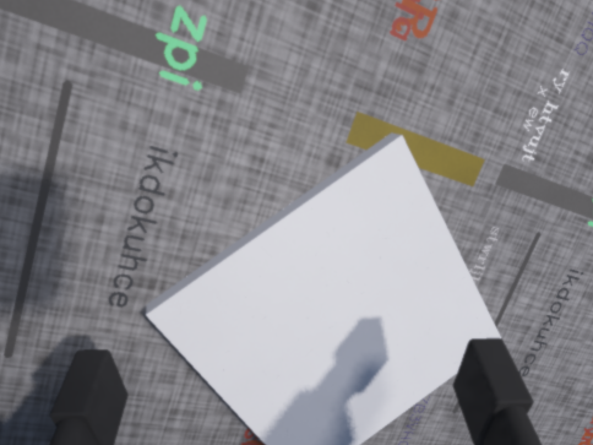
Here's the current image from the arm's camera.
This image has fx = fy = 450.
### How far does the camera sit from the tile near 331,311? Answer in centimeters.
Maybe 14.2 centimeters.

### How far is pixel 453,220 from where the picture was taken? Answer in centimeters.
Depth: 15.3 centimeters.

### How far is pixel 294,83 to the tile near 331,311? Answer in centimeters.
About 7.0 centimeters apart.

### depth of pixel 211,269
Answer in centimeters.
12.6 centimeters from the camera.

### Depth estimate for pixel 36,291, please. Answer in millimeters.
It's about 120 millimeters away.

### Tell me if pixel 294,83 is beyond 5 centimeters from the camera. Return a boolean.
True

